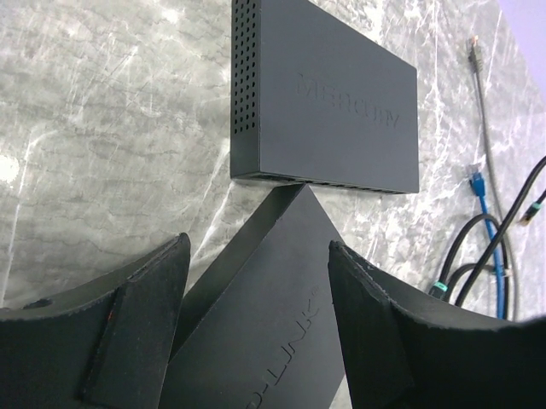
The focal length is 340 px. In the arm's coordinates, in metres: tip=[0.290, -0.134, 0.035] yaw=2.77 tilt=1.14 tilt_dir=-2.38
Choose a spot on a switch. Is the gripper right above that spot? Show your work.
Switch: pixel (273, 314)
Spot straight below the gripper: (249, 245)
Gap right in the image: about 0.011 m
Gap up in the image: about -0.032 m
Image right, in the arm's axes = (cos(yaw), sin(yaw)) = (cos(2.77), sin(2.77)) = (-0.932, 0.363)
Image up, in the arm's axes = (-sin(yaw), cos(yaw)) = (-0.363, -0.932)
Move = gap right * image right + gap up * image up = 0.011 * (-0.932, 0.363) + (-0.032) * (-0.363, -0.932) = (0.001, 0.034) m
Goal = tip + move = (0.290, -0.134) + (0.001, 0.034) = (0.291, -0.100) m
Distance to move = sqrt(0.001^2 + 0.034^2) = 0.034 m
Lined up (within 0.02 m)? 0.034 >= 0.02, so no
